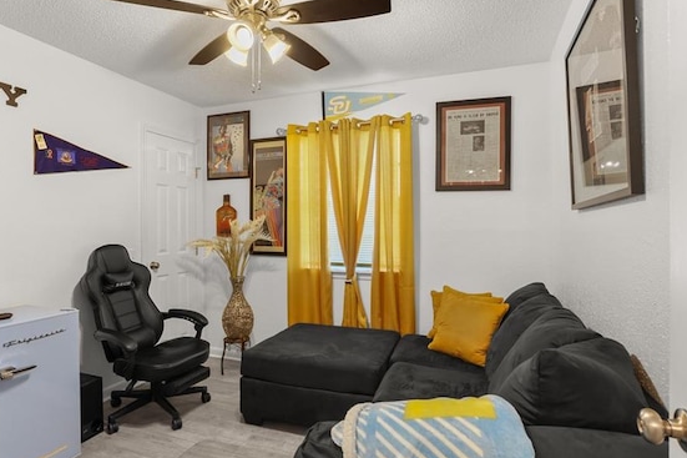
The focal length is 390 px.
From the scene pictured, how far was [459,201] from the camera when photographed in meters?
3.31

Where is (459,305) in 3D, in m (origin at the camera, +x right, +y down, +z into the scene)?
(0.79, 0.52, 2.69)

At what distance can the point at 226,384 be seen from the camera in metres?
3.29

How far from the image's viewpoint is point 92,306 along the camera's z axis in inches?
104

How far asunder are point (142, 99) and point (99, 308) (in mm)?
1890

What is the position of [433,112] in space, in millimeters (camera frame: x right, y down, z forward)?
(758, -986, 3376)

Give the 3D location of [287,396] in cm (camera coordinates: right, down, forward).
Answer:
(-37, 111, 252)

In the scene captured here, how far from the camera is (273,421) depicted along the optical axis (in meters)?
2.64

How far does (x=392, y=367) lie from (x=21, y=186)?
267 centimetres

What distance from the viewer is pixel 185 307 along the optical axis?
3.85 meters

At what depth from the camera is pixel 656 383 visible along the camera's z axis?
1257 millimetres

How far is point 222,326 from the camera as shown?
3.81m

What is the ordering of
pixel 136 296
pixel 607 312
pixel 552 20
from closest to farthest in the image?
1. pixel 607 312
2. pixel 552 20
3. pixel 136 296

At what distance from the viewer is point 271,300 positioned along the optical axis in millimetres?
3805

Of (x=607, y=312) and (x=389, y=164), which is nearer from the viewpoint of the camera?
(x=607, y=312)

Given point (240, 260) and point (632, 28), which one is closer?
point (632, 28)

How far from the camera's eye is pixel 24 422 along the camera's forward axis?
6.36ft

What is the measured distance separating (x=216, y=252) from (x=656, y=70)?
11.9 ft

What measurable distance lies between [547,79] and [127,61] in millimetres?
3224

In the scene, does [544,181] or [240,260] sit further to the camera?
[240,260]

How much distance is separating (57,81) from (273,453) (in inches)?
115

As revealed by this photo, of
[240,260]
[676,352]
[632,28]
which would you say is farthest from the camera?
[240,260]

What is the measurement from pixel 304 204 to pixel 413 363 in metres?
1.77
